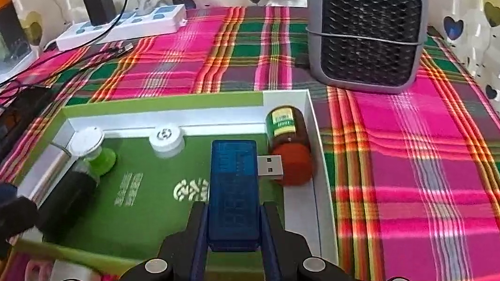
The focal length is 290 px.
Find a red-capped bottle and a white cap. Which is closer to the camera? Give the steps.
Red-capped bottle: at (286, 143), depth ≈ 19.4 cm
White cap: at (166, 139), depth ≈ 22.6 cm
Depths: 19.4 < 22.6
Closer to the camera: red-capped bottle
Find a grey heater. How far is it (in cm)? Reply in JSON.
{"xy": [366, 25], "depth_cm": 22.2}
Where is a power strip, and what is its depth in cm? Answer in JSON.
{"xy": [123, 23], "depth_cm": 44.0}
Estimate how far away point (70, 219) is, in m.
0.187
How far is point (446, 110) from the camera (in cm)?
24.2
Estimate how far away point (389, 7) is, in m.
0.203
